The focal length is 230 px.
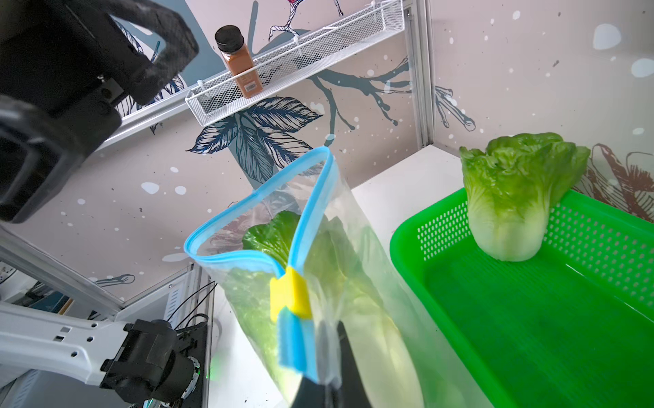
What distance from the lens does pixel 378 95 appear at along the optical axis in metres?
0.64

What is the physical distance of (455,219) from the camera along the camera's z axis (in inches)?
15.85

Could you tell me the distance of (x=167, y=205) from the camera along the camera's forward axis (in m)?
0.58

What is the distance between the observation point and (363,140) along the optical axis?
27.28 inches

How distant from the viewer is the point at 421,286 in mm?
308

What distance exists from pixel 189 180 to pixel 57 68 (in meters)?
0.50

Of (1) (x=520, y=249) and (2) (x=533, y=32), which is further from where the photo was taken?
(2) (x=533, y=32)

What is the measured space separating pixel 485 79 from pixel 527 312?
1.467ft

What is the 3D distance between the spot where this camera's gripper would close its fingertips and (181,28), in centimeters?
13.6

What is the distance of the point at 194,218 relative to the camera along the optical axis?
0.62 meters

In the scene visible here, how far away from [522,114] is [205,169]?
72.2cm

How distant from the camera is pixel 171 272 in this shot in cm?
67.1

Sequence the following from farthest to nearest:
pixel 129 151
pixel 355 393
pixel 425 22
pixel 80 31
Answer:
1. pixel 425 22
2. pixel 129 151
3. pixel 80 31
4. pixel 355 393

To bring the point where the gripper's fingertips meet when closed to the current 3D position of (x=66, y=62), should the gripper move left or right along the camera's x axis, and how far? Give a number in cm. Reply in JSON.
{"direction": "left", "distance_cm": 13.8}

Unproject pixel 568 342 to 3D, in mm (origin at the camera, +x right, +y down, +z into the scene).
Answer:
(303, 166, 288)

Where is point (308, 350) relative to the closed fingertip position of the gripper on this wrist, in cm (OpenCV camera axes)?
(-0.7, -0.5, -1.9)

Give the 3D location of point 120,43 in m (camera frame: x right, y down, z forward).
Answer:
(-0.111, -0.078, 0.121)

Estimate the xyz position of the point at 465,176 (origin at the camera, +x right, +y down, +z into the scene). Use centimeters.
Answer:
(21.8, -3.8, 36.5)

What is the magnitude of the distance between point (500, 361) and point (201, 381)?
0.48 m

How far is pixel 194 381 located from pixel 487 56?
0.83 m

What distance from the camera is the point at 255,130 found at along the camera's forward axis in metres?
0.57

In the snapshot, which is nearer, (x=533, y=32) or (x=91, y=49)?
(x=91, y=49)

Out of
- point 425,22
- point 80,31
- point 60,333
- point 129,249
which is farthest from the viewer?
point 129,249

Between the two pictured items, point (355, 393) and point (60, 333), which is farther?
point (60, 333)

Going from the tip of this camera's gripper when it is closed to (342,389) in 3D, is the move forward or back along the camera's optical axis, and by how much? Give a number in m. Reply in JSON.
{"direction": "back", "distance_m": 0.033}

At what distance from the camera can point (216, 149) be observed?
1.846 feet

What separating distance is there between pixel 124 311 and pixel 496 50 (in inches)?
42.54
